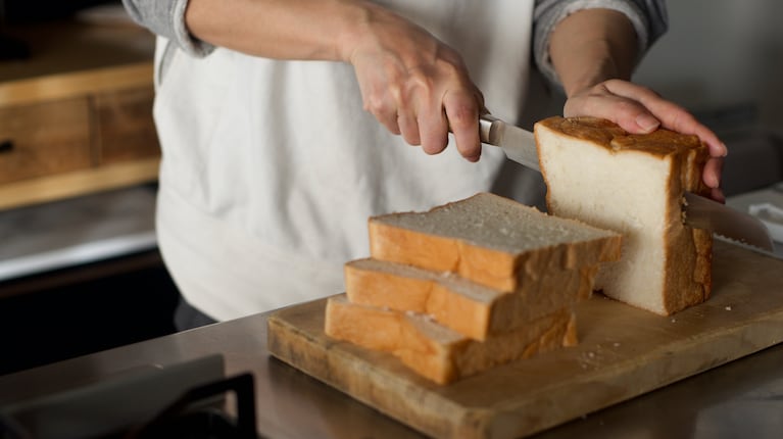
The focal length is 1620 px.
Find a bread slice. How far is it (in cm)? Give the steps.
Position in the image: (489, 241)
Endpoints: (371, 235), (620, 247)
Apparent span = √((620 - 371)² + (247 - 235)²) = 249 px
Physical span ≈ 15.5 cm
Depth = focal length · physical span / apparent span = 1620 · 15.5 / 249 = 100.8 cm
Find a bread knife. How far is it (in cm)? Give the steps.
Position in the image: (691, 202)
Endpoints: (479, 129), (771, 239)
Apparent span = √((771 - 479)² + (239 - 129)²) = 312 px
Physical span ≈ 20.4 cm
Depth = focal length · physical span / apparent span = 1620 · 20.4 / 312 = 105.9 cm
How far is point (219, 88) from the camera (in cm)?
130.9
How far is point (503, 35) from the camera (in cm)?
130.5
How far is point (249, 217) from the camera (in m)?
1.294
